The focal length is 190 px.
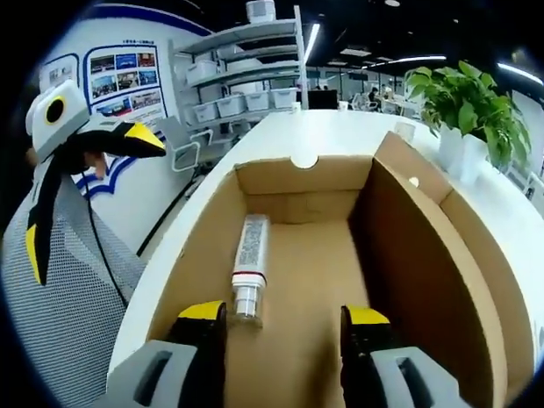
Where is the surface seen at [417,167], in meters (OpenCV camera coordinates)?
(0.180, -0.051, 0.177)

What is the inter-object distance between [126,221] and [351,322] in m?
1.716

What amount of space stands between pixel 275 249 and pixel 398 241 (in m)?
0.129

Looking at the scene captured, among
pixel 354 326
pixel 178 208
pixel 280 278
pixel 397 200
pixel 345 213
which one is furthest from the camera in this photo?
pixel 178 208

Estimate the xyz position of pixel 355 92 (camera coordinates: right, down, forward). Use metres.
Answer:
(2.597, -3.677, 4.760)

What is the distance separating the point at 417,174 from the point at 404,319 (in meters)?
0.181

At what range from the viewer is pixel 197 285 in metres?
0.110

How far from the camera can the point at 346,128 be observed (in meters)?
0.668

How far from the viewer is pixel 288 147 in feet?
1.631

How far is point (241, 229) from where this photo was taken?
7.85 inches

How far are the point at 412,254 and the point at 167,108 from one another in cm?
226.3

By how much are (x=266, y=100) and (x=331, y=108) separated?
0.900 metres

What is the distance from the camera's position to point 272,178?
0.207 meters

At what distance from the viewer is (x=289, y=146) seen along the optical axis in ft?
1.681

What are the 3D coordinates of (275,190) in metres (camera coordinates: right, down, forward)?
(0.004, -0.015, 0.215)

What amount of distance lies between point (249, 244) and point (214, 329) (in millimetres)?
109

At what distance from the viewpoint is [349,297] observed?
5.49 inches

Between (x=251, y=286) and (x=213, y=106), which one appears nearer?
(x=251, y=286)

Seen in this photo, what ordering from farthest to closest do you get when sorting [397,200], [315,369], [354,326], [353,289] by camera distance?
[353,289], [397,200], [315,369], [354,326]

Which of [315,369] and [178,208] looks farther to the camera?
[178,208]

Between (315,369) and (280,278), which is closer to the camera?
(315,369)

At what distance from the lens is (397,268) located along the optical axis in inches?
4.44

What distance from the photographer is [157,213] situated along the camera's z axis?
1610mm
